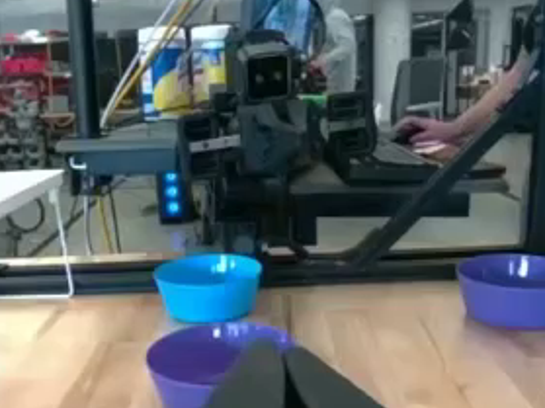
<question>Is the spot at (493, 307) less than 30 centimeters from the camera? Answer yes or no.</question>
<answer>No</answer>
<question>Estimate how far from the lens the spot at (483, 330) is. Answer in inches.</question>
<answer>23.4 inches</answer>
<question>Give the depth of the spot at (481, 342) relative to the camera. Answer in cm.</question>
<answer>57.1 centimeters</answer>
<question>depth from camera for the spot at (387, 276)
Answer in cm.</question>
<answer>72.3 centimeters</answer>
